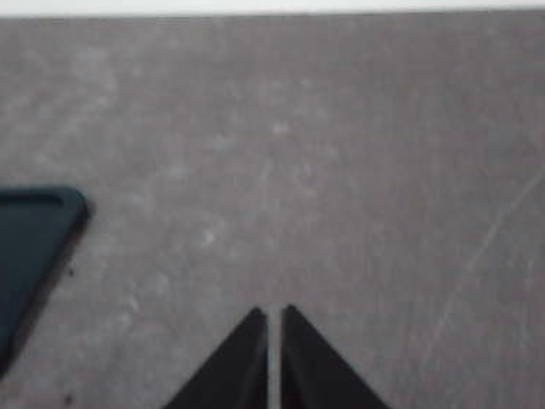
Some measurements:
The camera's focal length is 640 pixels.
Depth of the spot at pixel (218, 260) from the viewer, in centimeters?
about 33.9 centimeters
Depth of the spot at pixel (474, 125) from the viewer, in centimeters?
about 45.4 centimeters
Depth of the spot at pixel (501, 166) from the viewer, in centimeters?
about 40.6 centimeters
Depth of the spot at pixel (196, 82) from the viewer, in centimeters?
about 53.9 centimeters
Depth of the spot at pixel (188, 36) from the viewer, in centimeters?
about 63.4 centimeters
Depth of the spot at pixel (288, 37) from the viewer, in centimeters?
about 61.8 centimeters
